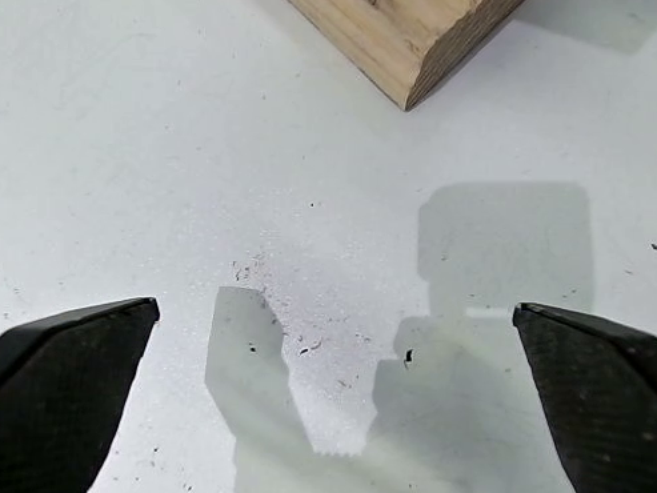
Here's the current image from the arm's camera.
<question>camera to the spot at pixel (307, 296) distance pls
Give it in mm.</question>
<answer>122</answer>
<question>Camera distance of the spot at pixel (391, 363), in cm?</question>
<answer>11.6</answer>
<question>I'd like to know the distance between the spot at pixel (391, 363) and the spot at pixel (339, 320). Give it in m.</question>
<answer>0.020</answer>
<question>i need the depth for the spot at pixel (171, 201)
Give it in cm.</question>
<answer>13.0</answer>
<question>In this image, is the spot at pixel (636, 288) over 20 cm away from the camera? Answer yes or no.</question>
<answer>no</answer>
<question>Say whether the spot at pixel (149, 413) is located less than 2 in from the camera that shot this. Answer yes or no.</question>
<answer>no</answer>
